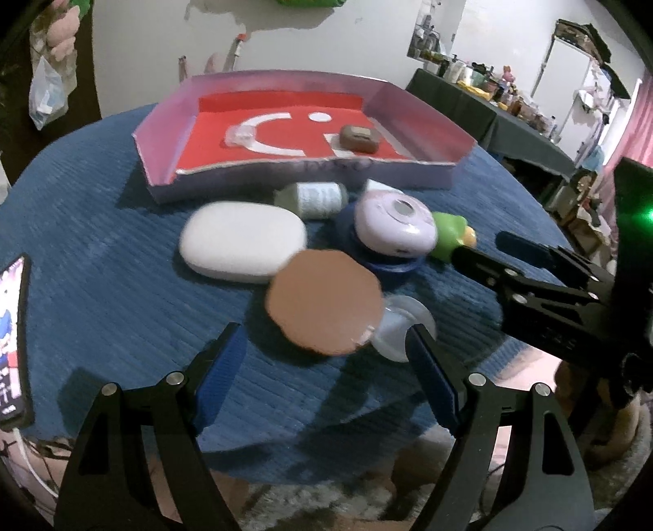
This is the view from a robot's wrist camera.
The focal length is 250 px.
The brown disc: less than 30 cm from camera?
Yes

Is the gap between the camera and the point at (x=386, y=260) smaller than 30 cm?
Yes

At which pixel can you see the white oval case, and how far away, in cm?
(x=243, y=241), 14 cm

Is the point at (x=371, y=147) out past 12 cm from the camera?
Yes

